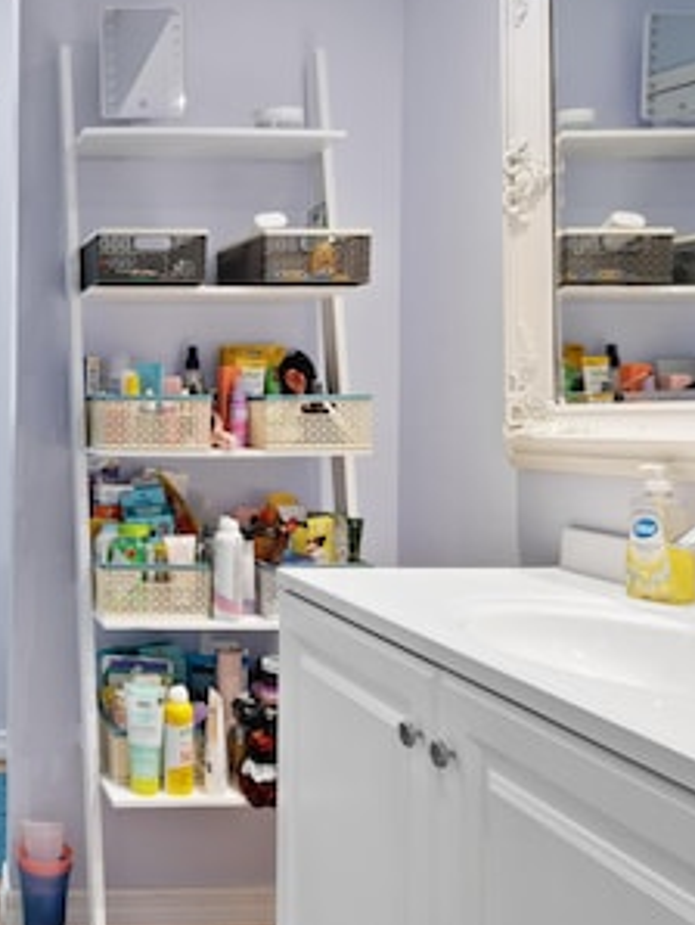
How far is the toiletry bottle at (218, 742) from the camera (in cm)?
255.5
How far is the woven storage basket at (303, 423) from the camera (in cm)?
256.1
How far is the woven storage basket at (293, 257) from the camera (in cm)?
249.2
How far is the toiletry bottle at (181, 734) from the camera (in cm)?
251.4
